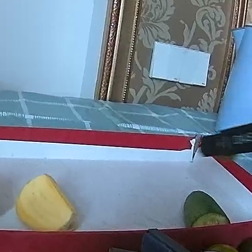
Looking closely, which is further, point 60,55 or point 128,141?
point 60,55

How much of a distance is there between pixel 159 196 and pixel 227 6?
2.373 feet

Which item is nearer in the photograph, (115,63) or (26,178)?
(26,178)

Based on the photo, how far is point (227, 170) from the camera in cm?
40.7

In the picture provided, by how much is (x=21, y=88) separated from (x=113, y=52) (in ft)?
0.795

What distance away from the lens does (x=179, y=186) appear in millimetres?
390

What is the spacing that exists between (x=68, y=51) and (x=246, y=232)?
2.246 ft

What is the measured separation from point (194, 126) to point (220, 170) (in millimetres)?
284

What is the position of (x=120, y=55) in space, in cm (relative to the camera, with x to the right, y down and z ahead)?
(-0.9, -16.4, 80.9)

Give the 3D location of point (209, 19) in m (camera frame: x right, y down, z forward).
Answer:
(0.232, -0.282, 0.890)

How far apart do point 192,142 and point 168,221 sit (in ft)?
0.566

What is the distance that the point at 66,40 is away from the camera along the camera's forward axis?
842mm

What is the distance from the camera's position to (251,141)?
228 millimetres

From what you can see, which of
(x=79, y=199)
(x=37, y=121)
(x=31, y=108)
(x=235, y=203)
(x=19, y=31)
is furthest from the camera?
(x=19, y=31)

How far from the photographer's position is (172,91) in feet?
2.969

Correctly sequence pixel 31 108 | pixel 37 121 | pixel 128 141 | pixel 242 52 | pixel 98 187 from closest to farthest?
pixel 98 187 → pixel 128 141 → pixel 37 121 → pixel 31 108 → pixel 242 52

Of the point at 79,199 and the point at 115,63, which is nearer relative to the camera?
the point at 79,199

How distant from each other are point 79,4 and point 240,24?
44.9 centimetres

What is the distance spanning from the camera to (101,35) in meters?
0.792

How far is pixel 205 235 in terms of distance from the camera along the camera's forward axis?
9.87 inches

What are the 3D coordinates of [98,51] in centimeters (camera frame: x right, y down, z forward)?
(-6.0, -17.4, 80.7)

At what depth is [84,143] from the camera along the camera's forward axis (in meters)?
0.402

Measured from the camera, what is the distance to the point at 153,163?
436 millimetres
